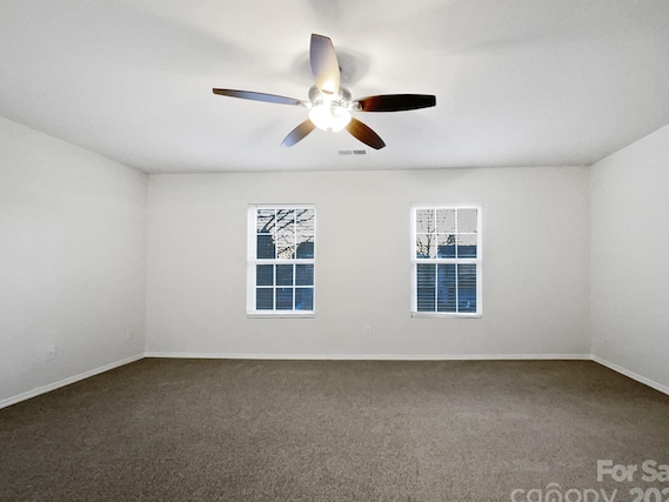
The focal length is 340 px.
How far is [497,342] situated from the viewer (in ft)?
14.2

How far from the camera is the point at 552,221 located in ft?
14.1

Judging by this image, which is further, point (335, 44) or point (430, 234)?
point (430, 234)

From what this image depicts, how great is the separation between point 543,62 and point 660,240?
7.63 ft

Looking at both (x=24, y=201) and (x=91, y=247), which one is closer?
(x=24, y=201)

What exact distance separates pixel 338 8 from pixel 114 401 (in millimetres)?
3485

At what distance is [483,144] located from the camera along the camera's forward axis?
140 inches

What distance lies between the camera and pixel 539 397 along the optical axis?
3.06m

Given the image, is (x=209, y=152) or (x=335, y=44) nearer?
(x=335, y=44)

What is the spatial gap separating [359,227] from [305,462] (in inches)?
116

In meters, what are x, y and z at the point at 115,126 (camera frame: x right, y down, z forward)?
(-1.99, -1.14, 3.17)

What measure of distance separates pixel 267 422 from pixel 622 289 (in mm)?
3909

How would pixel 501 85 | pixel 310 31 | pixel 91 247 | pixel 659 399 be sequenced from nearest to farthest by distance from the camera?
pixel 310 31, pixel 501 85, pixel 659 399, pixel 91 247

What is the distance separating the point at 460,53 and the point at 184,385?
3715 mm

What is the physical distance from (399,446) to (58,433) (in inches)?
94.2

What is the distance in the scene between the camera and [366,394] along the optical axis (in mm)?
3218

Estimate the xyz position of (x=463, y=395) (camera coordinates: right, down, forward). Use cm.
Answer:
(119, 133, 315)

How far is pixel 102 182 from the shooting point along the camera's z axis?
13.2 ft

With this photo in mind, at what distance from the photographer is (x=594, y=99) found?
256cm

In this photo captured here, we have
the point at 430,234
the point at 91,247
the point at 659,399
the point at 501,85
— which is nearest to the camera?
the point at 501,85

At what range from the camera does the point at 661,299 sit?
3157mm

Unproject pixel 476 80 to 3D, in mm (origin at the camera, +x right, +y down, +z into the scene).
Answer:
(976, -1168, 2317)

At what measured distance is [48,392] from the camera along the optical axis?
10.9ft
